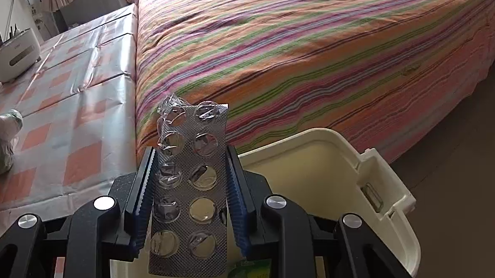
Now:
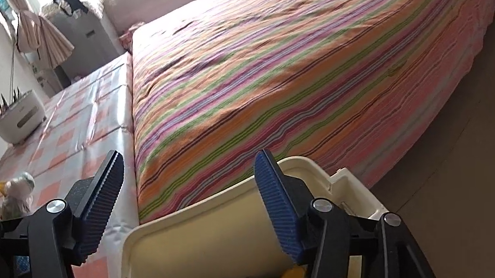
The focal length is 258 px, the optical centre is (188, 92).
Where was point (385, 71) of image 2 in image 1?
[401, 69]
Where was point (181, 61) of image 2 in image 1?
[195, 17]
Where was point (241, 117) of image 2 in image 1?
[261, 80]
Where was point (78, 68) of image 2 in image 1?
[77, 16]
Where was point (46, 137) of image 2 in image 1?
[39, 77]
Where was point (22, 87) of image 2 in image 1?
[20, 25]
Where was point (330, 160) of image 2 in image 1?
hidden
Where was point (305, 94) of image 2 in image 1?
[327, 71]
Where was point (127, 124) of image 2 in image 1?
[131, 72]
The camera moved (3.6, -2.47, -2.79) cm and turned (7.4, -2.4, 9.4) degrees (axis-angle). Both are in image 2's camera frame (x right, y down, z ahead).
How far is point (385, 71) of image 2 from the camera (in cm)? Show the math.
Match in image 1: (401, 69)
Lens distortion: too large to triangulate
Depth by eye ≈ 37.5 cm
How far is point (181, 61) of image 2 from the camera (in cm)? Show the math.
Match in image 1: (195, 17)
Lens distortion: small
Corrected for the turn = (195, 17) rotated by (-7.4, 2.4, -9.4) degrees = (196, 51)
Disparity in x = 196 − 181 = 15 px
Pixels from centre = 196 − 188 = 8 px
Depth = (focal length × move right − pixels from centre × move ahead) ÷ disparity = (258 × 3.6 − 8 × (-2.79)) ÷ 15 = (928.8 − (-22.32)) ÷ 15 = 951.12 ÷ 15 = 63.4 cm
